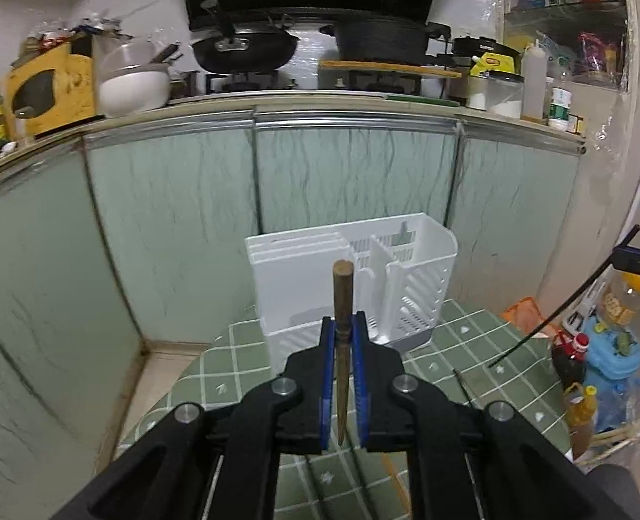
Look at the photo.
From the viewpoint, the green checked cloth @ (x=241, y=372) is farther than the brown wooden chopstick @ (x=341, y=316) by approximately 11.2 inches.
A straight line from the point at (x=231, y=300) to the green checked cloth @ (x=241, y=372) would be 17.3 inches long.
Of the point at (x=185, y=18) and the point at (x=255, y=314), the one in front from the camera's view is the point at (x=255, y=314).
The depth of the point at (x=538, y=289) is 33.8 inches.
